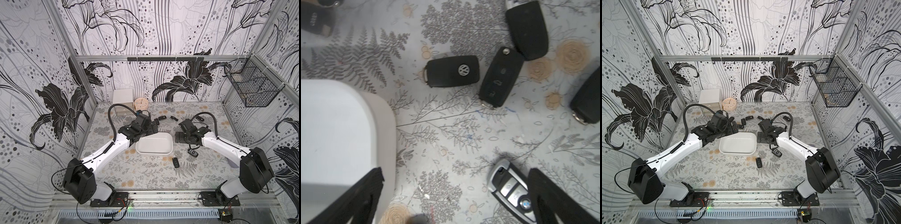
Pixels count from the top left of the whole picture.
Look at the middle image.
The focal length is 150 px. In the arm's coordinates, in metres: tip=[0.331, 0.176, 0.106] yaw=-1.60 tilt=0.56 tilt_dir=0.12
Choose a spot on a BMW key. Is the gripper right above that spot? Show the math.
BMW key: pixel (509, 188)
Going straight down, the gripper lands at: (462, 141)
Gap right in the image ≈ 0.053 m
Gap up in the image ≈ -0.044 m
Image right, in the arm's axes = (cos(yaw), sin(yaw)) = (cos(-1.60), sin(-1.60)) = (-0.029, -1.000)
Image up, in the arm's axes = (-sin(yaw), cos(yaw)) = (1.000, -0.029)
Move = gap right * image right + gap up * image up = 0.053 * (-0.029, -1.000) + (-0.044) * (1.000, -0.029) = (-0.046, -0.052) m
New position = tip + move = (0.331, 0.176) + (-0.046, -0.052) = (0.285, 0.124) m
Length of the move = sqrt((-0.046)^2 + (-0.052)^2) = 0.069 m
Lined up (within 0.02 m)? 0.069 >= 0.02, so no
